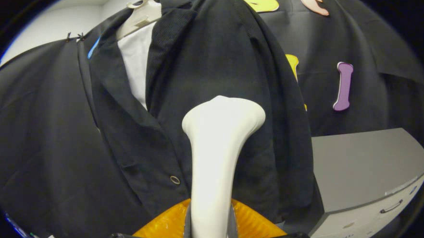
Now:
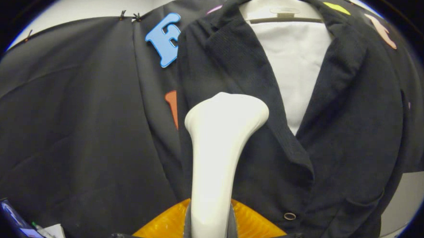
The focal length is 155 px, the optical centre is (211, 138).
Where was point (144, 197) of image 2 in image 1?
[111, 199]
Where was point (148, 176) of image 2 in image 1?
[109, 179]
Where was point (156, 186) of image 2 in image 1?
[118, 188]
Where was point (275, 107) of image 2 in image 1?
[124, 97]
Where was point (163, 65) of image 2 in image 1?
hidden
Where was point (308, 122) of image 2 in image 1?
[149, 100]
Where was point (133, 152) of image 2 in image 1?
[91, 159]
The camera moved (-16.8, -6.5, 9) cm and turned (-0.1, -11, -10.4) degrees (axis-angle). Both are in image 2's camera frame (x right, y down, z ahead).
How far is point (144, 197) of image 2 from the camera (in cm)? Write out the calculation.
Match in image 1: (111, 199)
Lens distortion: too large to triangulate
Depth by eye ≈ 81.3 cm
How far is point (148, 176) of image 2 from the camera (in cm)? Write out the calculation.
Match in image 1: (109, 179)
Lens distortion: too large to triangulate
Depth by eye ≈ 81.7 cm
